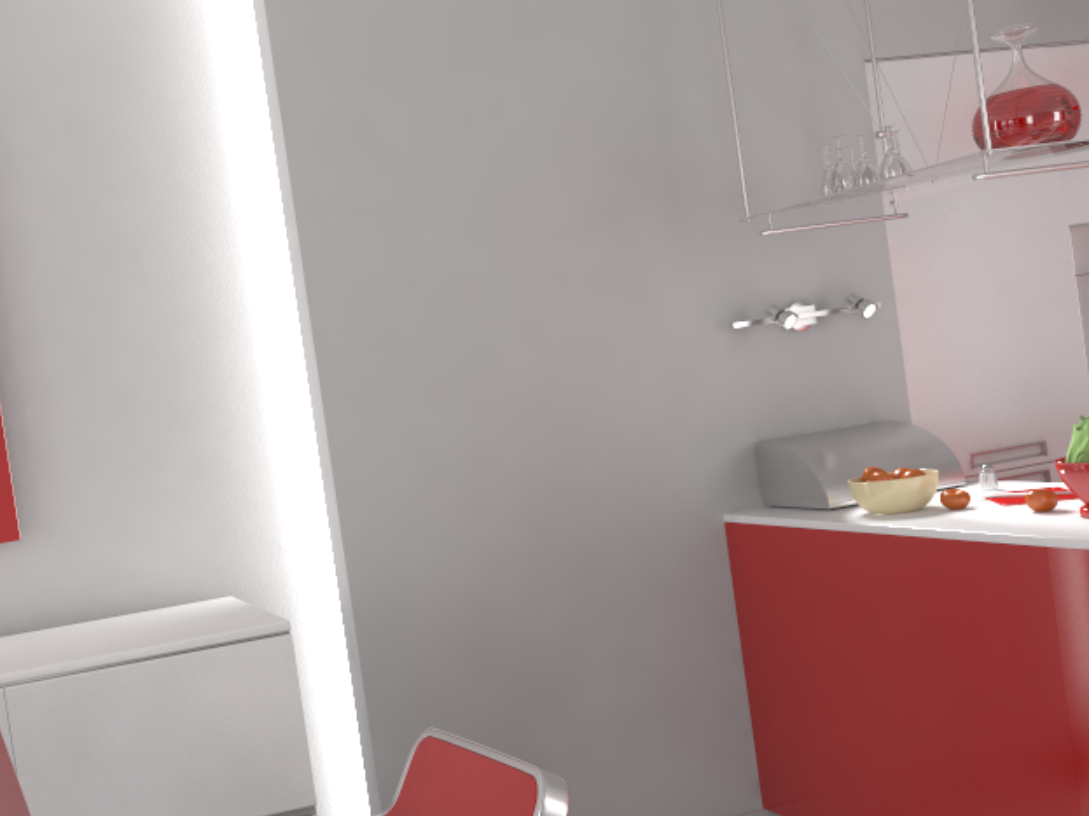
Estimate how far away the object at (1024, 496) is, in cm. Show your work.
Edges: (988, 499), (1073, 492)
Real span: about 19.5 cm
Span in the image = sqrt((1073 - 988)^2 + (499 - 492)^2) = 85 px
Focal length: about 1550 px
Depth = focal length * real span / span in the image = 1550 * 19.5 / 85 = 355.6 cm
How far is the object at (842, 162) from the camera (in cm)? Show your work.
Edges: (839, 136), (838, 193)
Real span: about 13.3 cm
Span in the image = sqrt((839 - 838)^2 + (193 - 136)^2) = 57 px
Depth = focal length * real span / span in the image = 1550 * 13.3 / 57 = 361.7 cm
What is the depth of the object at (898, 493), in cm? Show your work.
Edges: (849, 491), (938, 479)
Real span: about 20.9 cm
Span in the image = sqrt((938 - 849)^2 + (491 - 479)^2) = 90 px
Depth = focal length * real span / span in the image = 1550 * 20.9 / 90 = 359.9 cm
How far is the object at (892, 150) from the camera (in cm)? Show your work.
Edges: (887, 125), (886, 181)
Real span: about 12.9 cm
Span in the image = sqrt((887 - 886)^2 + (181 - 125)^2) = 56 px
Depth = focal length * real span / span in the image = 1550 * 12.9 / 56 = 357.1 cm
